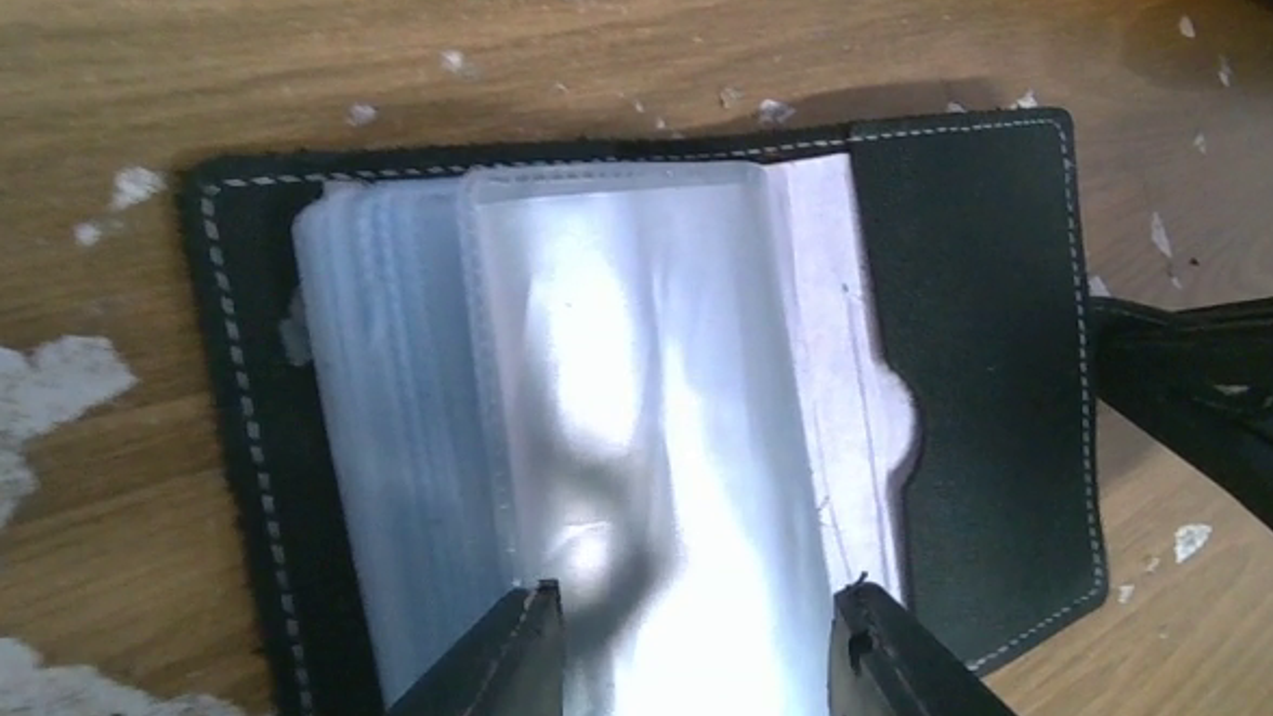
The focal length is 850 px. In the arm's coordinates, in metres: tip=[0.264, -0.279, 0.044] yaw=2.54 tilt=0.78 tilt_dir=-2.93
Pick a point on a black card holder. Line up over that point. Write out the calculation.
Black card holder: pixel (964, 195)
Spot straight below the gripper: (638, 618)
Error right in the image ≈ 0.075 m
Error up in the image ≈ 0.065 m
Image right, in the arm's axes = (cos(yaw), sin(yaw)) = (cos(2.54), sin(2.54)) = (-0.824, 0.566)
Image up, in the arm's axes = (-sin(yaw), cos(yaw)) = (-0.566, -0.824)
Move = error right × image right + error up × image up = 0.075 × (-0.824, 0.566) + 0.065 × (-0.566, -0.824) = (-0.099, -0.011) m
Goal = tip + move = (0.264, -0.279) + (-0.099, -0.011) = (0.165, -0.290) m
Distance to move = √((-0.099)² + (-0.011)²) = 0.100 m
Lined up to begin with (within 0.02 m)? 0.100 ≥ 0.02, so no
